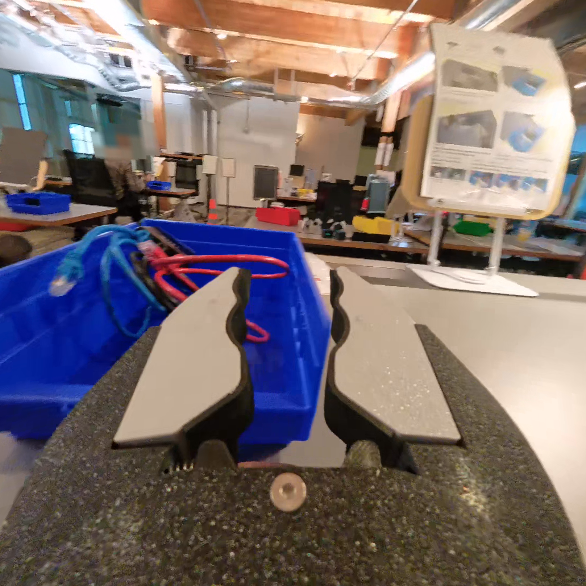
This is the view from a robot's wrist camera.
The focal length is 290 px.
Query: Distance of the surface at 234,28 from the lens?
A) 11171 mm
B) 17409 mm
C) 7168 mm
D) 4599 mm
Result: D
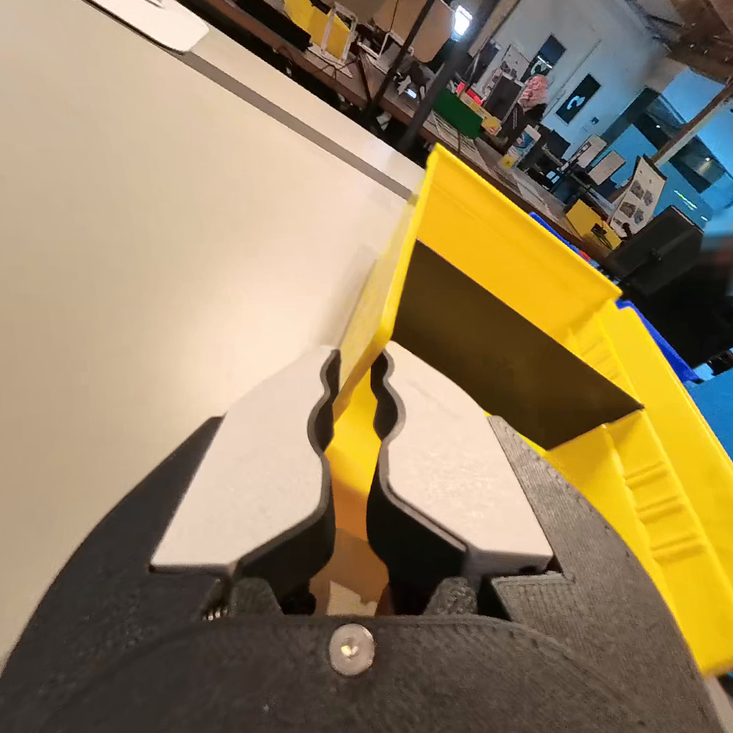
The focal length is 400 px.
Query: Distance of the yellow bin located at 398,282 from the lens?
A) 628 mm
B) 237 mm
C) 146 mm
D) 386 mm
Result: C
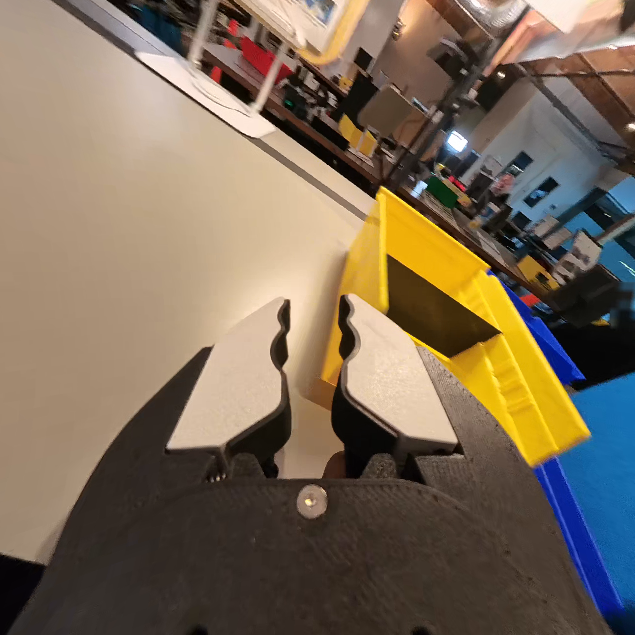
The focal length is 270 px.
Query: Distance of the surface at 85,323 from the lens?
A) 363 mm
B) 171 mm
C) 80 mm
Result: B
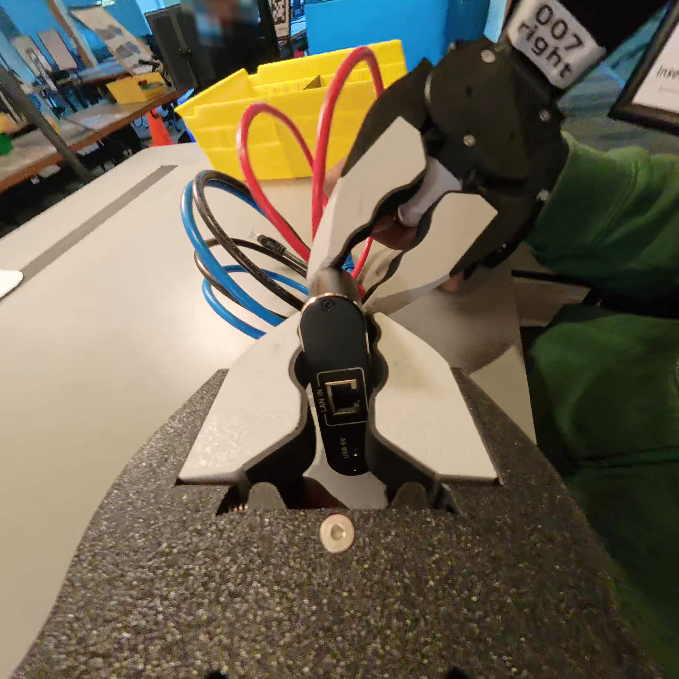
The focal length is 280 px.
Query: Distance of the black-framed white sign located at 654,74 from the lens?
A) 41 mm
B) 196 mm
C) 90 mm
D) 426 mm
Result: D
